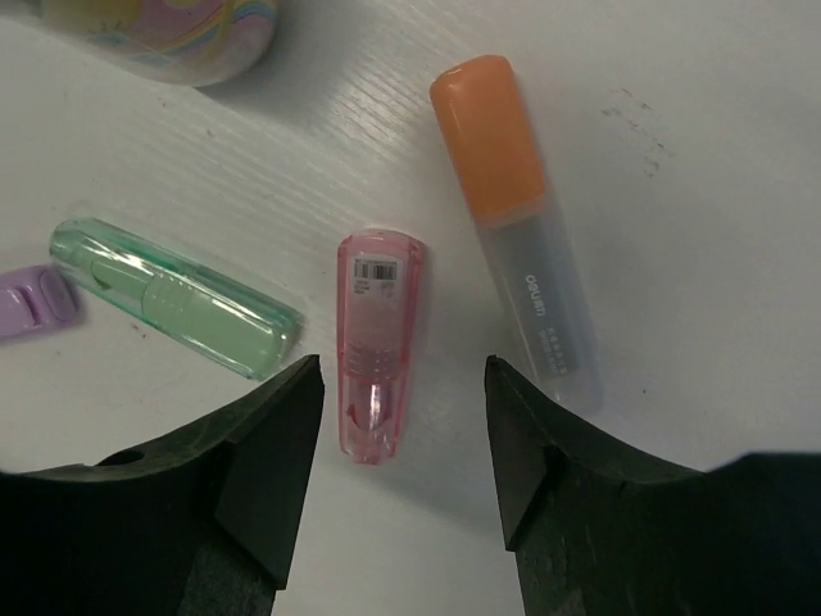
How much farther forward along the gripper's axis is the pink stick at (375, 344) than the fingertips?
15mm
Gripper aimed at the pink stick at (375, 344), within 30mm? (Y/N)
Y
